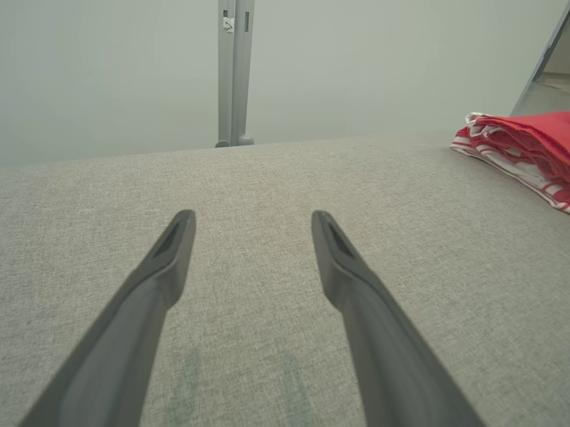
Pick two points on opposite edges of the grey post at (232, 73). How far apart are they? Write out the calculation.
True span ≈ 6.7 cm
Opposite edges: (218, 73), (249, 73)
Span in the image = 249 − 218 = 31 px
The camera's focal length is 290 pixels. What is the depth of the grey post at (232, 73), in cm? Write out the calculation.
Depth = focal length × true span / span in the image = 290 × 6.7 / 31 = 62.7 cm
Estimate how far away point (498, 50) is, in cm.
74.8
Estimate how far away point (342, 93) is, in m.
0.698
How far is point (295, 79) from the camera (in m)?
0.645
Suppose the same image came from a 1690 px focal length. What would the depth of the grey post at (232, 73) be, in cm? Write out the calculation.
Depth = focal length × true span / span in the image = 1690 × 6.7 / 31 = 365.3 cm
